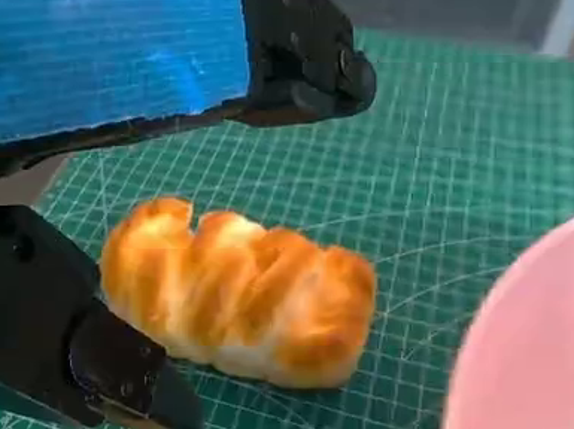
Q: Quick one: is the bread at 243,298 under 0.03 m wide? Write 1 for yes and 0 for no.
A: 0
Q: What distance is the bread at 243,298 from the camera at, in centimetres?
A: 21.8
